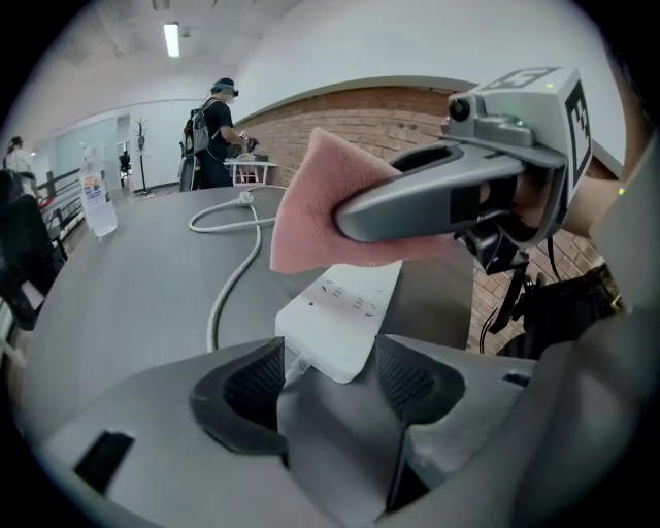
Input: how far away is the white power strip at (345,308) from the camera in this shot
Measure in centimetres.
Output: about 14.8 centimetres
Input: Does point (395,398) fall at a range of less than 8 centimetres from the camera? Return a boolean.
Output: true
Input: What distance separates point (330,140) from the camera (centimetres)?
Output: about 7.5 centimetres
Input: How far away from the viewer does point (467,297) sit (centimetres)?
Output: about 25.2 centimetres
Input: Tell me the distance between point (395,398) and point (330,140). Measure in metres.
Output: about 0.131 metres
